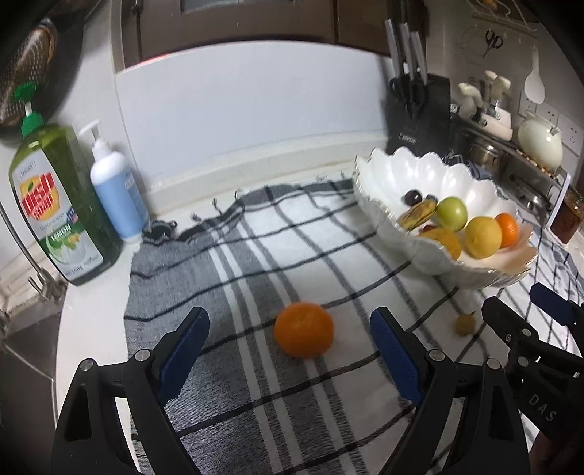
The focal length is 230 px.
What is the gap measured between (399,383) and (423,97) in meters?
0.45

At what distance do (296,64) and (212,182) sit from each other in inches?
9.88

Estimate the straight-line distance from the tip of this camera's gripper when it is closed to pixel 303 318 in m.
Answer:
0.03

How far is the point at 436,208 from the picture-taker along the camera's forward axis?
26.0 centimetres

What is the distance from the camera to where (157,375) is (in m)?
0.06

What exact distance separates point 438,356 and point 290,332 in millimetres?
106

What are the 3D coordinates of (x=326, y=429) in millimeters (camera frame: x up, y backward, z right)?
(-132, -123, 27)

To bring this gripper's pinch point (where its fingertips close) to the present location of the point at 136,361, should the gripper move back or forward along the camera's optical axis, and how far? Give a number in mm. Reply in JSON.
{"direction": "back", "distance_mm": 69}

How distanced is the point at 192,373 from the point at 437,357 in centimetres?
17.7

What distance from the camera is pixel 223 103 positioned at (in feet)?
0.93

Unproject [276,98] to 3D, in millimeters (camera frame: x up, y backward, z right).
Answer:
(249, -315, -21)

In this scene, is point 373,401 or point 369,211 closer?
point 373,401

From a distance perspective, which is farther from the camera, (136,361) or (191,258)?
(191,258)

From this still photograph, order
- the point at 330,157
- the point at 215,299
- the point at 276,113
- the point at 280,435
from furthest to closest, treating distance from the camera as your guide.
the point at 330,157 > the point at 276,113 > the point at 215,299 > the point at 280,435

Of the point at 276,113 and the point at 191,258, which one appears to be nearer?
the point at 191,258

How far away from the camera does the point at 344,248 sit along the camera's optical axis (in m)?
0.26

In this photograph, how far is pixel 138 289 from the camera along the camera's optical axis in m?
0.21

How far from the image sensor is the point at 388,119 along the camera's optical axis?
0.43m

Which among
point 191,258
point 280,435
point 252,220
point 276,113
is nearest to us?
point 280,435

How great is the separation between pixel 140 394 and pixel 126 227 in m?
0.29

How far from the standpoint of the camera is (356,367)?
15.8 cm

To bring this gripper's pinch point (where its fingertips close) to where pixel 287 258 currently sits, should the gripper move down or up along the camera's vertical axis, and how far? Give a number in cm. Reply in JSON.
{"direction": "up", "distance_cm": 2.4}

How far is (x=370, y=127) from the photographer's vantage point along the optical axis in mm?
433

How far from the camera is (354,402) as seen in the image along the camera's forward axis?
0.448 ft

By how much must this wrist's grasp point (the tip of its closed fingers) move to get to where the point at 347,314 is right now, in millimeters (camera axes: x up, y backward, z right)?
(-26, -65, 53)

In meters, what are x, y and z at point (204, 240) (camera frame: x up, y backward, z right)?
(0.009, -0.262, -0.104)

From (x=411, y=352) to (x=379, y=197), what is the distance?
0.893 feet
